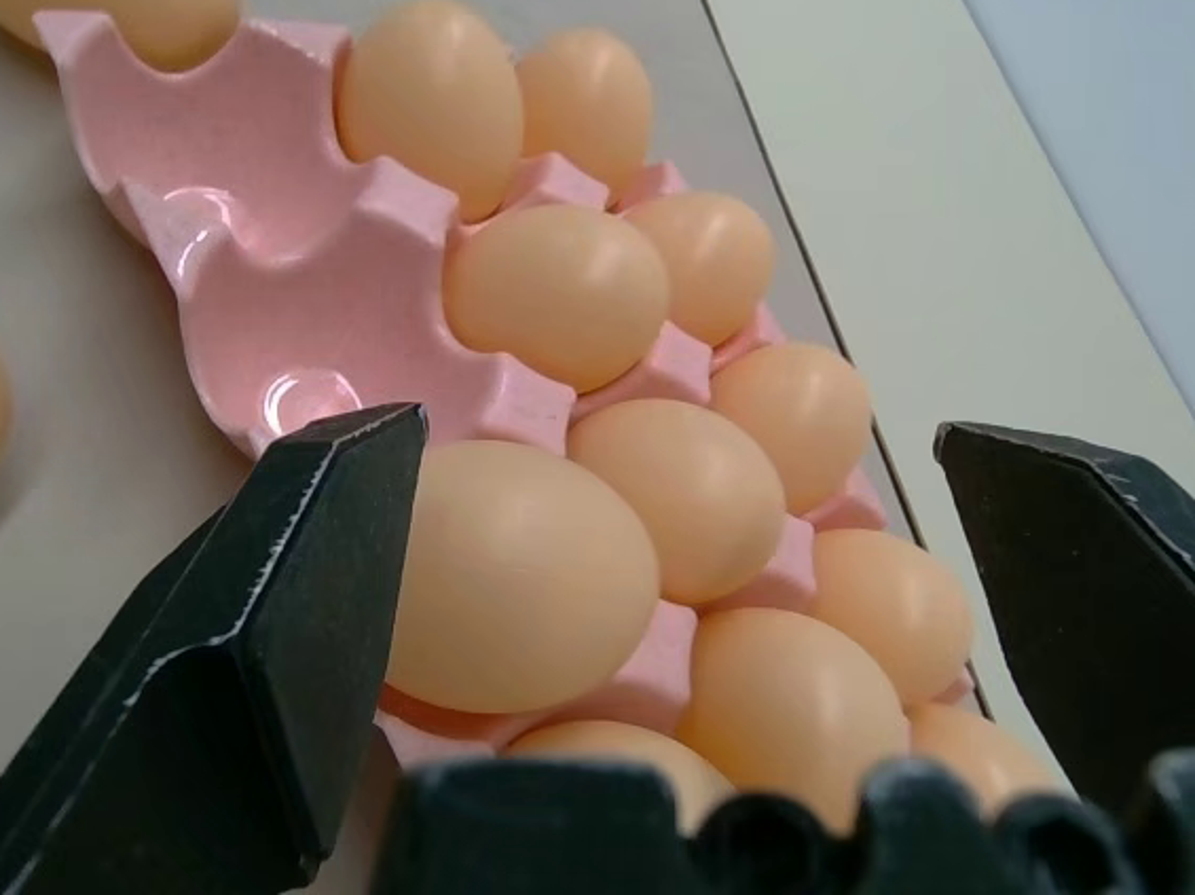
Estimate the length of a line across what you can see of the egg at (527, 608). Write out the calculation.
Real span ≈ 3.6 cm
Edges: (510, 713), (552, 454)
Apparent span = √((552 − 510)² + (713 − 454)²) = 262 px
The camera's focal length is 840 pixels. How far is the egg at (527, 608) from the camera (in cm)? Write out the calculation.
Depth = focal length × real span ÷ apparent span = 840 × 3.6 ÷ 262 = 11.5 cm
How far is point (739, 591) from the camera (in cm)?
15.8
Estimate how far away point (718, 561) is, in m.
0.145
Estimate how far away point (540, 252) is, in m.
0.157
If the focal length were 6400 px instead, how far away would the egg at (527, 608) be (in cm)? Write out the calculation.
Depth = focal length × real span ÷ apparent span = 6400 × 3.6 ÷ 262 = 87.9 cm
